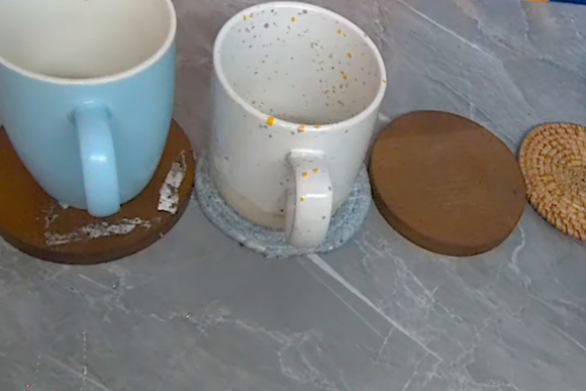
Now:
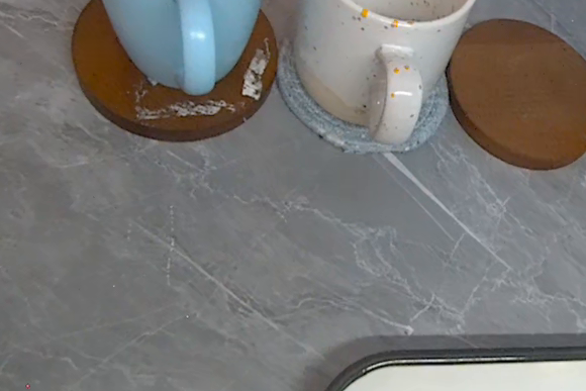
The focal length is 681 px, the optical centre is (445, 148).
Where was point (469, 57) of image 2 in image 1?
[389, 150]
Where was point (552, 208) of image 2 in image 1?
[480, 293]
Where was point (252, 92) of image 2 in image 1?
[168, 206]
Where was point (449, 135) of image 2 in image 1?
[373, 230]
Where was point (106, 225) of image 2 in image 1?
[13, 360]
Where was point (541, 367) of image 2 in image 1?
out of view
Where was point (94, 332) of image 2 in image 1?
out of view
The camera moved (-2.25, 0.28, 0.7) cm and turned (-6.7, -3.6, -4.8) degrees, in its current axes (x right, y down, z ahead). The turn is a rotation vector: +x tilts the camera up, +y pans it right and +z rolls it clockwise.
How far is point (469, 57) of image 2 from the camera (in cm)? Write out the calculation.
In image 1: (389, 150)
Lens distortion: small
Without the rotation = (389, 150) rotated by (6.7, 3.6, 4.8) degrees = (435, 67)
Shift in x = 435 − 469 = -34 px
Pixels from centre = 435 − 445 = -10 px
Depth = (focal length × move right − pixels from centre × move ahead) ÷ shift = (681 × (-2.25) − (-10) × 0.7) ÷ (-34) = (-1532.25 − (-7)) ÷ (-34) = -1525.25 ÷ (-34) = 44.9 cm
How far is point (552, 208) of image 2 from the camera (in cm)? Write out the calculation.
In image 1: (480, 293)
Lens distortion: small, but non-square pixels can throw off triangulation
Estimated depth ≈ 42.0 cm
